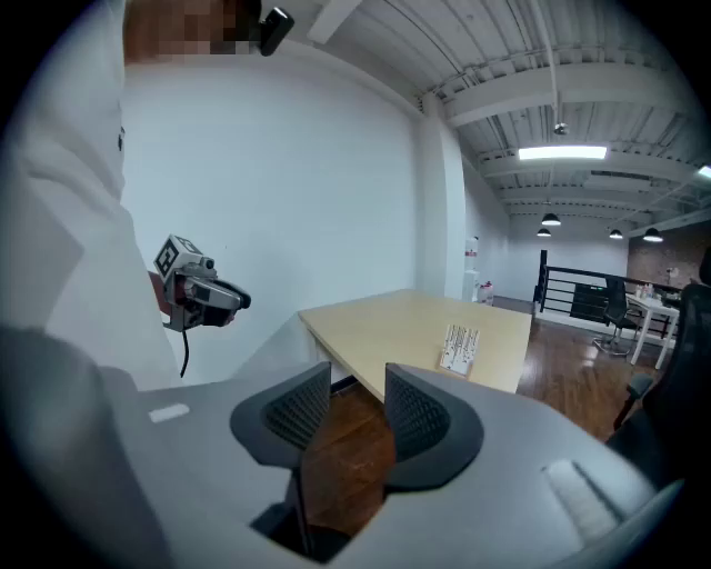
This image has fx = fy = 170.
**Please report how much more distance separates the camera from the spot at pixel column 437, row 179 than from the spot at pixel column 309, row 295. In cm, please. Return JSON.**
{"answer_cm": 41.0}

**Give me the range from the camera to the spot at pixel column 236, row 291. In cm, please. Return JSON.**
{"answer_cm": 27.0}

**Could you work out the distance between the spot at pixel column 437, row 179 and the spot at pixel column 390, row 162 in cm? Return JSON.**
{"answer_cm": 53.8}

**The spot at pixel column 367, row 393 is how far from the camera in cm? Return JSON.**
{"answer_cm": 122.1}

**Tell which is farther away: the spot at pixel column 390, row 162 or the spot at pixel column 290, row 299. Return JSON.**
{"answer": "spot at pixel column 390, row 162"}

